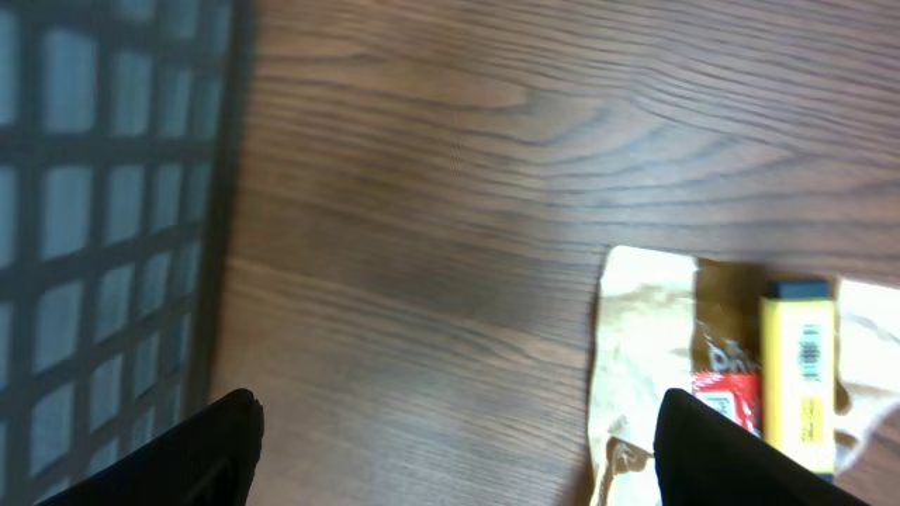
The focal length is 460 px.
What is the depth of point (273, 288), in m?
0.261
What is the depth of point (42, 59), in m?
0.115
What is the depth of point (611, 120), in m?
0.223
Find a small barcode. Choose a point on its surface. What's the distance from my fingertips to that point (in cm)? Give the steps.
Where the fingertips would meet: at (445, 415), depth ≈ 9.5 cm
Small barcode: at (810, 338), depth ≈ 19.1 cm
Forward = object depth - fingertip depth = 19.1 - 9.5 = 9.6 cm
Right of the fingertips ≈ 15.3 cm
Down from the fingertips ≈ 0.2 cm
Straight-line distance = √(forward² + right² + down²) = √(9.6² + 15.3² + 0.2²) = 18.1 cm
